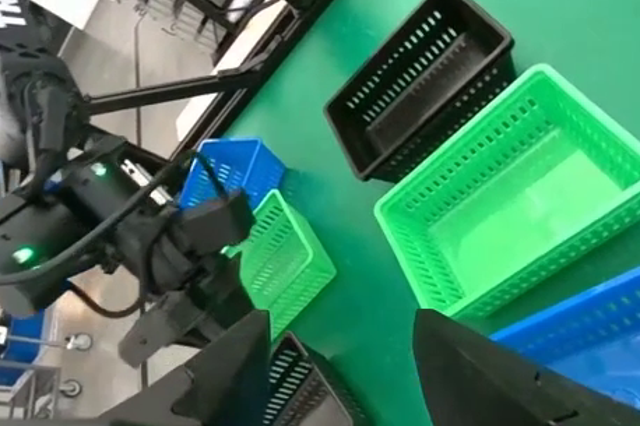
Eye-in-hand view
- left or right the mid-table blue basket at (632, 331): right
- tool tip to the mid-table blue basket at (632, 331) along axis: 5.1 in
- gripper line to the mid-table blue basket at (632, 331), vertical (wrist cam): down by 3.1 in
